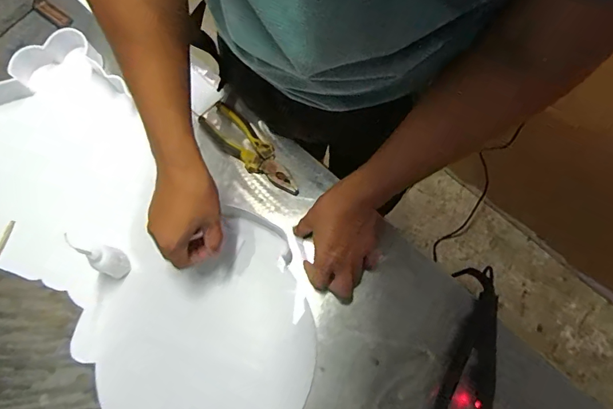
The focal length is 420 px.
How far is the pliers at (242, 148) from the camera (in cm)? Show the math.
Edge pixels: (201, 115), (298, 193)
Physical size across the view ≈ 19.1 cm
Size in the image = √((298 - 201)² + (193 - 115)²) = 124 px
Distance from the camera = focal length · physical size / size in the image = 420 · 19.1 / 124 = 64.7 cm
